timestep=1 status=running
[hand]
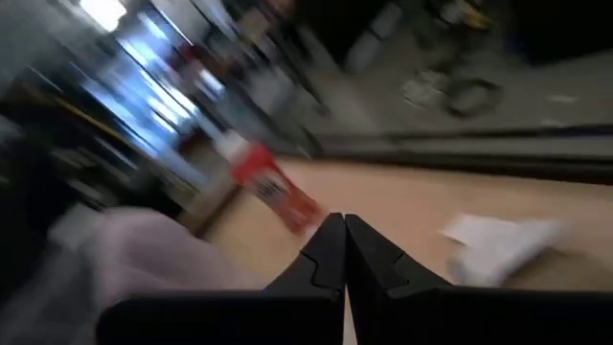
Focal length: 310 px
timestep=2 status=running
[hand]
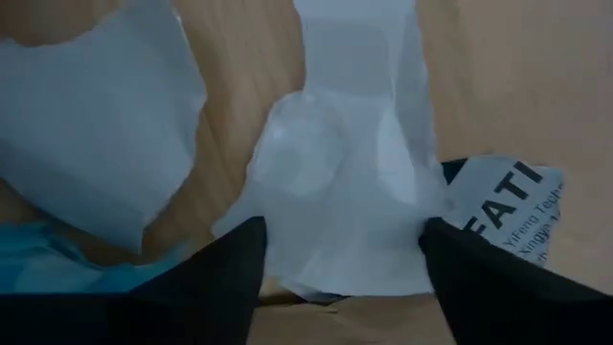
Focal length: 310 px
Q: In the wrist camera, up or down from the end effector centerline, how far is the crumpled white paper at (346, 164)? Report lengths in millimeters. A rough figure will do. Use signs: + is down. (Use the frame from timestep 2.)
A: -22
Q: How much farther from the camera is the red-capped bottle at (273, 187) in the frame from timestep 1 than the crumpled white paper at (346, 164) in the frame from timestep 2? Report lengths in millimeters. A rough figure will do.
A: 386
